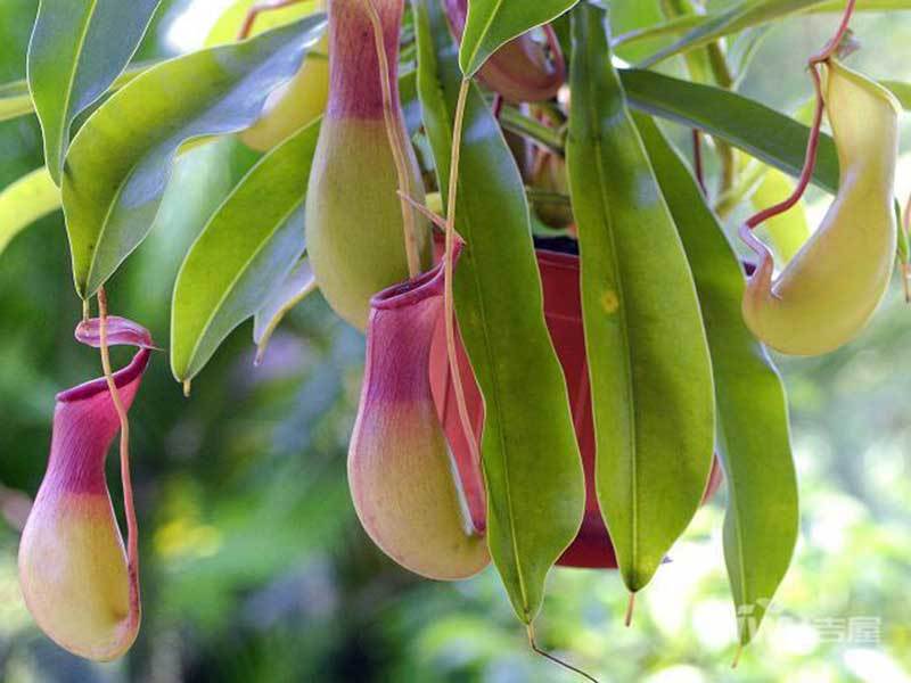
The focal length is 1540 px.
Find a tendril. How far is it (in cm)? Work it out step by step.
Pixel: (123, 458)
Edges: (103, 287), (137, 617)
Span in the image = √((137 - 103)² + (617 - 287)²) = 332 px
Real span ≈ 10.2 cm
Depth = focal length × real span / span in the image = 1540 × 10.2 / 332 = 47.3 cm
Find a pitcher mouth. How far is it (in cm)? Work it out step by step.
Pixel: (101, 381)
Edges: (58, 402), (150, 355)
Span in the image = √((150 - 58)² + (402 - 355)²) = 103 px
Real span ≈ 3.3 cm
Depth = focal length × real span / span in the image = 1540 × 3.3 / 103 = 49.3 cm
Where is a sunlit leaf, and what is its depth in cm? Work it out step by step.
Pixel: (737, 403)
Edges: (650, 121), (755, 631)
Span in the image = √((755 - 650)² + (631 - 121)²) = 521 px
Real span ≈ 18.7 cm
Depth = focal length × real span / span in the image = 1540 × 18.7 / 521 = 55.3 cm
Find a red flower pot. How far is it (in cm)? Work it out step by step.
Pixel: (579, 400)
Edges: (538, 249), (574, 566)
Span in the image = √((574 - 538)² + (566 - 249)²) = 319 px
Real span ≈ 12.0 cm
Depth = focal length × real span / span in the image = 1540 × 12.0 / 319 = 57.9 cm
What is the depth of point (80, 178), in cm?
48.0
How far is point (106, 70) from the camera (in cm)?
47.4
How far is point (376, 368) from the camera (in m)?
0.465
